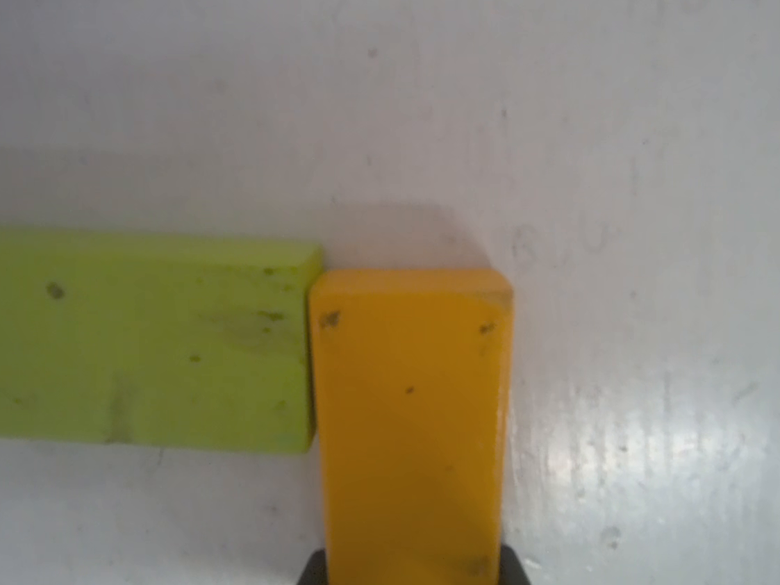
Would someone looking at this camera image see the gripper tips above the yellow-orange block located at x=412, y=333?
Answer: No.
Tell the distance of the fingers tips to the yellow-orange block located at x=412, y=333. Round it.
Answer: 6 centimeters.
